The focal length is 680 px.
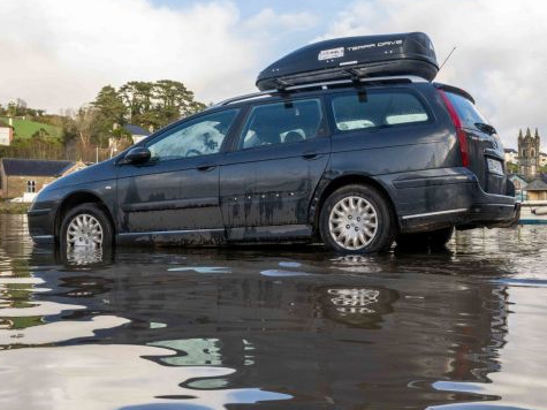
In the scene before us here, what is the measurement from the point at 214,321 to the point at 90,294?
1.26m

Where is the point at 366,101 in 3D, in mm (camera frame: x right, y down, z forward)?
(916, -1013, 6646)

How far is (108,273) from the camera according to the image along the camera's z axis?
5.15 m

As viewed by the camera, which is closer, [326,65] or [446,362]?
[446,362]

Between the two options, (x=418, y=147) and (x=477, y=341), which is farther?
(x=418, y=147)

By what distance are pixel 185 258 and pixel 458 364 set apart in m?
4.36

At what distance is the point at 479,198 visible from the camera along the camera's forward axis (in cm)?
627

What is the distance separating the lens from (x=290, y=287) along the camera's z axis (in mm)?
4276

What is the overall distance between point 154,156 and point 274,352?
5336 mm

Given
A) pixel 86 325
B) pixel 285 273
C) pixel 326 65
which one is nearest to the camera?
pixel 86 325

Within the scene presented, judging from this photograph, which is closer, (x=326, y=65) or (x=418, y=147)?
(x=418, y=147)

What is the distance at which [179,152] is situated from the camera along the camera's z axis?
7.41 m

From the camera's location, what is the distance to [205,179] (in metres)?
7.08

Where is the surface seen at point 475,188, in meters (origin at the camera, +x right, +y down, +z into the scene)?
(1.87, -0.16, 6.23)

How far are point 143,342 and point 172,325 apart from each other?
38 cm

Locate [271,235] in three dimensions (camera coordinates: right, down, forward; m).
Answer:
(-0.02, 0.30, 6.74)

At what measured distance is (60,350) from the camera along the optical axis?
2.52 meters

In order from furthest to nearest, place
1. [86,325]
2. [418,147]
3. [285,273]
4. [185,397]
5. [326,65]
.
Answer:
1. [326,65]
2. [418,147]
3. [285,273]
4. [86,325]
5. [185,397]

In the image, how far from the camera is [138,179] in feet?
24.5

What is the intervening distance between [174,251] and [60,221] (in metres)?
1.61

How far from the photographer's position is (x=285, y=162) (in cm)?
672

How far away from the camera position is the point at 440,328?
2.91 m

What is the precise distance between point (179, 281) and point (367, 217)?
94.5 inches
